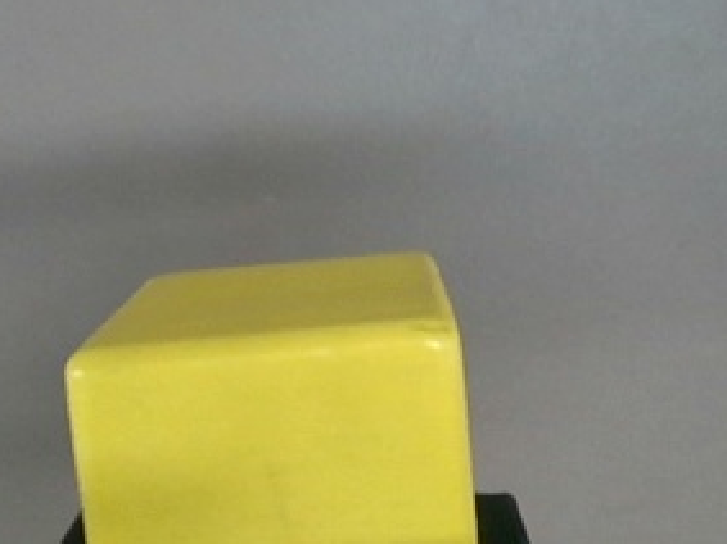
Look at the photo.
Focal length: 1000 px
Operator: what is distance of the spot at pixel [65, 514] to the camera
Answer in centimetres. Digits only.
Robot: 38.1
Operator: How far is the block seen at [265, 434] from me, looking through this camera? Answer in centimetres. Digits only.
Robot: 12.9
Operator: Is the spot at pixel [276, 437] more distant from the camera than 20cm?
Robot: No.
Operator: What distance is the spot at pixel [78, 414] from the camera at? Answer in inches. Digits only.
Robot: 5.1
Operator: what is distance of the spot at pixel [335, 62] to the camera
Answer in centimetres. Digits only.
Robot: 34.2
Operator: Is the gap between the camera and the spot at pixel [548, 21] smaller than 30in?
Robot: Yes.
